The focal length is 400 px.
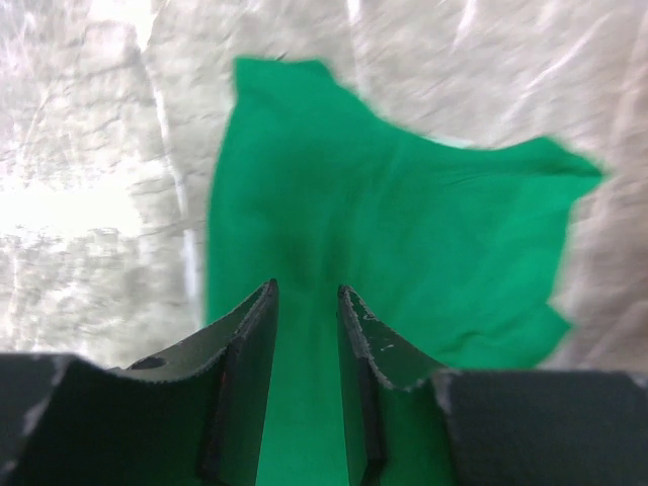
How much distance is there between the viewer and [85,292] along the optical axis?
164 millimetres

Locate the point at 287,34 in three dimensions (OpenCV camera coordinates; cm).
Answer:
(-1.7, -9.8, 18.3)

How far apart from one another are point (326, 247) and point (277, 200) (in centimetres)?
3.4

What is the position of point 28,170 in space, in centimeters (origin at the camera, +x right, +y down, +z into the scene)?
(-11.5, -2.9, 15.3)

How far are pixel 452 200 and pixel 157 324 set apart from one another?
0.538ft

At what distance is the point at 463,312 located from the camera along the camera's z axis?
0.232 m

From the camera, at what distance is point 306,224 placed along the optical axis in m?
0.192

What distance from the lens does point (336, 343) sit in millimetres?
205

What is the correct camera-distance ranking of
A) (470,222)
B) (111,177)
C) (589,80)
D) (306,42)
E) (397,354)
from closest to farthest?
1. (397,354)
2. (111,177)
3. (306,42)
4. (470,222)
5. (589,80)

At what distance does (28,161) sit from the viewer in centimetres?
15.3

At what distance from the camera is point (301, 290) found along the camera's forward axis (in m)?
0.196

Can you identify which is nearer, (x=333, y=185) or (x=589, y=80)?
(x=333, y=185)

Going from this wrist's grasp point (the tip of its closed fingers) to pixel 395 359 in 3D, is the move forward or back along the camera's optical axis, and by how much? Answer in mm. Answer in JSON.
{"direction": "back", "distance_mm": 70}

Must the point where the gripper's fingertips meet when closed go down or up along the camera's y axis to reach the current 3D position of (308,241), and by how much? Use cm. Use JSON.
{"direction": "up", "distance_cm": 2.0}

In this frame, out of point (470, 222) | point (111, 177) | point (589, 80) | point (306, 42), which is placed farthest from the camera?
point (589, 80)

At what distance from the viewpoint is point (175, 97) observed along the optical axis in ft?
0.555

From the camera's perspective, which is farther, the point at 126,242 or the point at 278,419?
the point at 278,419

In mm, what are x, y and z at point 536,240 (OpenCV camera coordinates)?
(136, -3, 251)

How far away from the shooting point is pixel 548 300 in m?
0.261

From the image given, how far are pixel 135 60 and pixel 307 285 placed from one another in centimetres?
12.4

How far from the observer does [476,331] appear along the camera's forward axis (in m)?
0.238

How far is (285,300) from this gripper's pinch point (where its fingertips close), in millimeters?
48

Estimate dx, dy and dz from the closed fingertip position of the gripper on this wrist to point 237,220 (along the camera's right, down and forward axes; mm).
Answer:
(-33, -29, 33)

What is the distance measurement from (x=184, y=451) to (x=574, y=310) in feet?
0.946

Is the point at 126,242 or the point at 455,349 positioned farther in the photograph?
the point at 455,349

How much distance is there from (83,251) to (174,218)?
0.126 ft
